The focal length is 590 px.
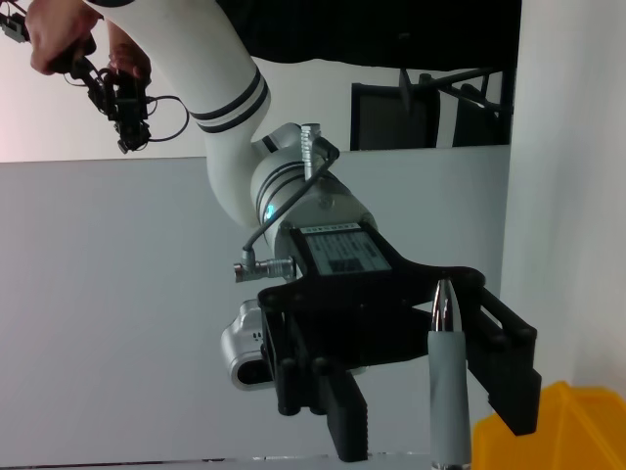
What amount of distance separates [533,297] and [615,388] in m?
0.17

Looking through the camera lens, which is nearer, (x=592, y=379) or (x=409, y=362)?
(x=592, y=379)

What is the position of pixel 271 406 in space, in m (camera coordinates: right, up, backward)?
(-0.046, -0.223, -0.785)

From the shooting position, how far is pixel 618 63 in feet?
1.50

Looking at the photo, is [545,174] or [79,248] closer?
[545,174]

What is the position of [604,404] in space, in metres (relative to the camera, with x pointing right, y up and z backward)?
(0.204, -0.114, -0.410)

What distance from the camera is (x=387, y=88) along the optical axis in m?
2.10

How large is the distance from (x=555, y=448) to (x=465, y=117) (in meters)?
1.79

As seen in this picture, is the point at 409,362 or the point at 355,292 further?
the point at 409,362

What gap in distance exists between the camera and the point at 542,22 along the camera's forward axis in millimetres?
591

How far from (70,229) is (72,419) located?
0.825ft

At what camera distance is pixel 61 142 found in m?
2.37

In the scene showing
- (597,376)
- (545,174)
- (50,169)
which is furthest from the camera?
(50,169)

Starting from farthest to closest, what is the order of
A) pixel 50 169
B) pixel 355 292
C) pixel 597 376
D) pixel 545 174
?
pixel 50 169, pixel 545 174, pixel 597 376, pixel 355 292

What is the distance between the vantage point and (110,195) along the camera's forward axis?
0.74 metres

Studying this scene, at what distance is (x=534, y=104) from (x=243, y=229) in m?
0.36

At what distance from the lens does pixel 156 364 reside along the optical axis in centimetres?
77.5

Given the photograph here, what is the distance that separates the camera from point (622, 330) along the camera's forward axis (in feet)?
1.53

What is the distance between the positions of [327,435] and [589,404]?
1.447 feet

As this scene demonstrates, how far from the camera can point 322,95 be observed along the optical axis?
2476 mm

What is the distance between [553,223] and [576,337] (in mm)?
111

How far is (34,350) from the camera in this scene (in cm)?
77.2

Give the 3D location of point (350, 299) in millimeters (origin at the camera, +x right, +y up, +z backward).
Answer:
(21, -29, -276)
